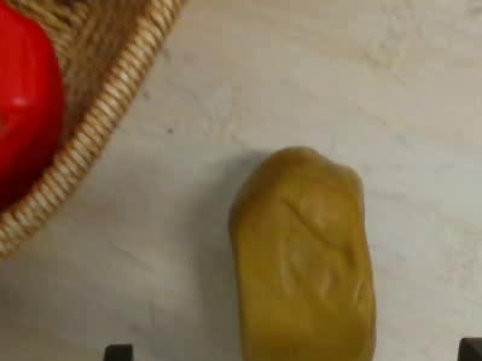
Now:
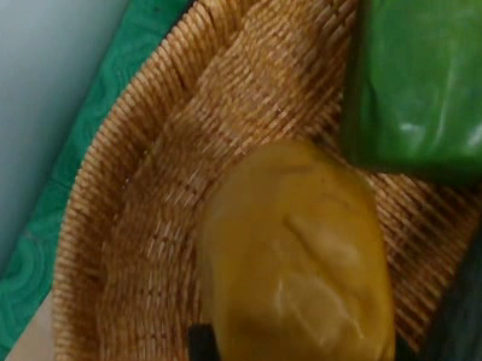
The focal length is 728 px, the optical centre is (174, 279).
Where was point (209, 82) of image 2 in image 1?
out of view
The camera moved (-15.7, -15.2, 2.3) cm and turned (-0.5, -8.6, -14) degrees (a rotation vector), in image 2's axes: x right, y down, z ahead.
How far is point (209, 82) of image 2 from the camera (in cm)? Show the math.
In image 1: out of view, so can't triangulate
Estimated depth ≈ 28.9 cm
